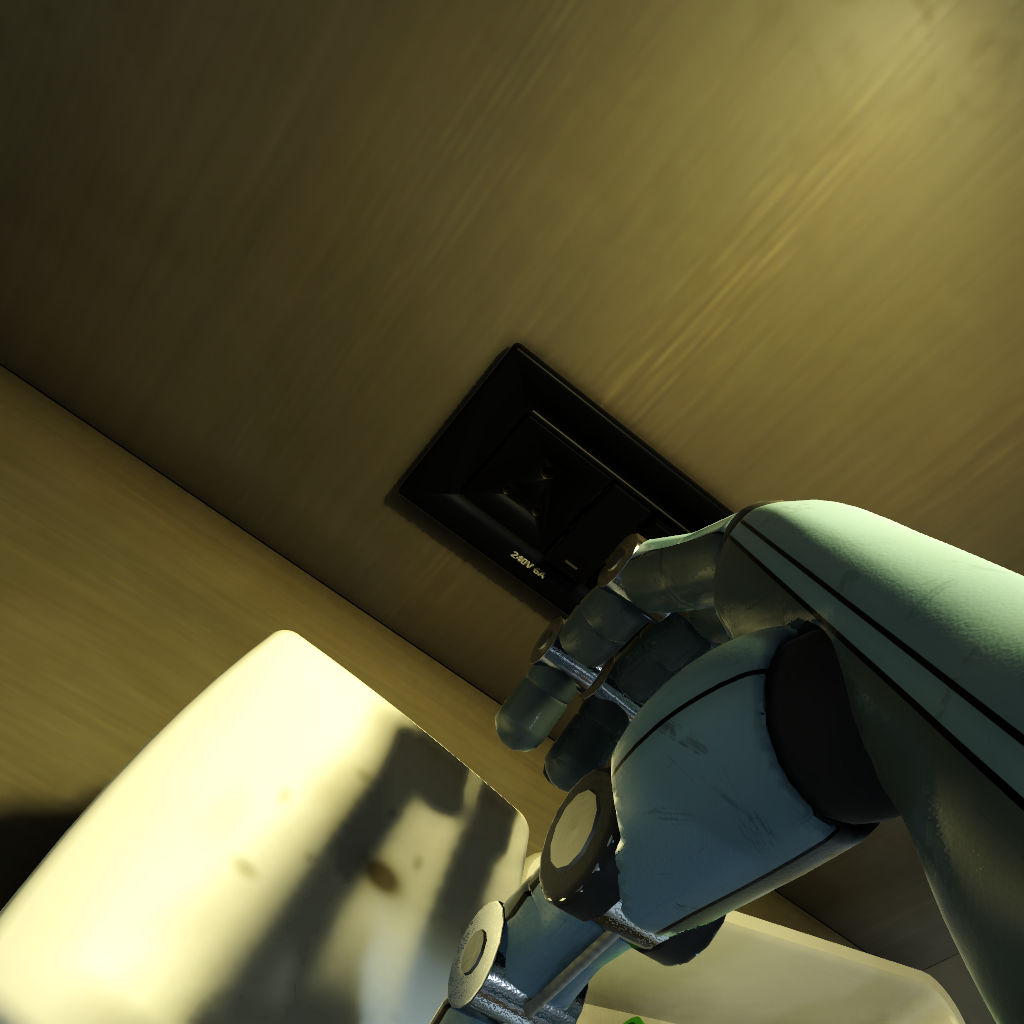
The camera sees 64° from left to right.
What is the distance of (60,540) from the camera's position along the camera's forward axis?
15.51 inches

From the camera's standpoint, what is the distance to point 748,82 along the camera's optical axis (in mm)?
336

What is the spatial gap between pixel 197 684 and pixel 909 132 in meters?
0.399

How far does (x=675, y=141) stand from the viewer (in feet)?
1.149

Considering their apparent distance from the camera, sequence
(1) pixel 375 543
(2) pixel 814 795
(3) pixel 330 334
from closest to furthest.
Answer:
(2) pixel 814 795 → (3) pixel 330 334 → (1) pixel 375 543

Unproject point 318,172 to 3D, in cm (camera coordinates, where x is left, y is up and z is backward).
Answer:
(9.0, 15.8, -37.7)

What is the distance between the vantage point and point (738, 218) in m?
0.361

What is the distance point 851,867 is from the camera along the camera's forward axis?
54.4cm

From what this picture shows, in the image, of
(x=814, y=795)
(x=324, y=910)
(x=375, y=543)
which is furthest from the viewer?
(x=375, y=543)

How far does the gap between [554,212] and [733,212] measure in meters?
0.080

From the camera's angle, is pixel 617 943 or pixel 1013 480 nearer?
pixel 617 943

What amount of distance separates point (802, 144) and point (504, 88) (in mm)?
129

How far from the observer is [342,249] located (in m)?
0.392

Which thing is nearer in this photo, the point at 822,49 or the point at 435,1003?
the point at 435,1003

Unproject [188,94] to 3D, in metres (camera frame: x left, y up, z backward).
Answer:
(0.147, 0.190, -0.368)

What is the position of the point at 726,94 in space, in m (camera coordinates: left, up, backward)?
(-0.090, 0.175, -0.339)

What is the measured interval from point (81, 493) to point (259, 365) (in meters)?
0.113

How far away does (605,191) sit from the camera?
0.364 meters

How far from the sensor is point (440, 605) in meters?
0.486

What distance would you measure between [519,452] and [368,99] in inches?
6.97

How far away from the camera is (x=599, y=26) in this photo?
0.334 metres

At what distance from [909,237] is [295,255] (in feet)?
0.930
